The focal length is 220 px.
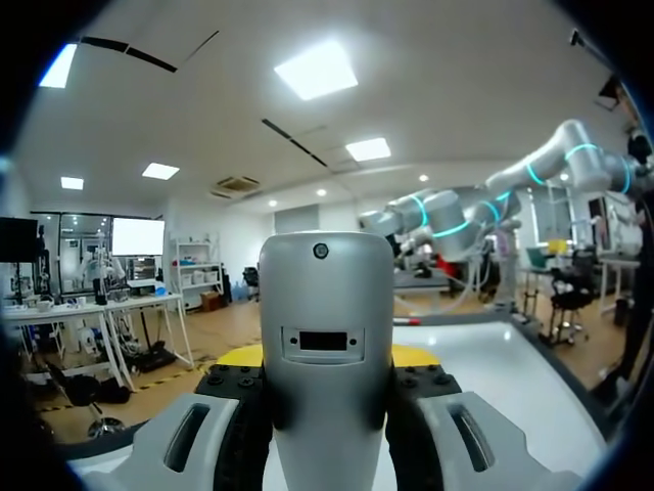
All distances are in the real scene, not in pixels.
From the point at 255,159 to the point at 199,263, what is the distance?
2.647m

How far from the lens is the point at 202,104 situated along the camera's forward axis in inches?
62.05

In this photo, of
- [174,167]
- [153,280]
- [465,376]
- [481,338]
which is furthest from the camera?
[174,167]

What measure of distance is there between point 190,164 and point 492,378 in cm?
394.3

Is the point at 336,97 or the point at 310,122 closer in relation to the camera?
the point at 336,97

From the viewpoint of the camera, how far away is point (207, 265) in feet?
14.118

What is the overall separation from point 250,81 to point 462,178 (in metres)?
4.454

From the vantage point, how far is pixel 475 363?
33.5cm

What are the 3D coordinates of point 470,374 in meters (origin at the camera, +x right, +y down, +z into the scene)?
(0.264, 0.232, 0.302)

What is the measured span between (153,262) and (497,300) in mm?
3618

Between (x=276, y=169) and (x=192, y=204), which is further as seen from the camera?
(x=192, y=204)

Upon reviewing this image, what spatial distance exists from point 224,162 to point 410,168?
10.852 ft

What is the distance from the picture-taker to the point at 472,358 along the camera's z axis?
1.178 ft

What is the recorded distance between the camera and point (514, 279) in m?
1.599

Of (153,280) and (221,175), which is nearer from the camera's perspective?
(153,280)

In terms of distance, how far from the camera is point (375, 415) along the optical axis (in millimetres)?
69

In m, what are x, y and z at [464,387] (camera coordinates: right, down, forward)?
(0.231, 0.234, 0.272)

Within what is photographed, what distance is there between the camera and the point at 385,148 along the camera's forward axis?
3091 millimetres

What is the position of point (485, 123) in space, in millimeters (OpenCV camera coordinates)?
(2121, -1793, 2011)

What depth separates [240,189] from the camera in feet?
14.262

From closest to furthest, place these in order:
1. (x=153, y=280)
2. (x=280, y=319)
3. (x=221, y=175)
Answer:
(x=280, y=319), (x=153, y=280), (x=221, y=175)

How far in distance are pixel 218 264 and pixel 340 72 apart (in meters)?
4.634

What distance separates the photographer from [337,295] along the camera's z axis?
70 mm
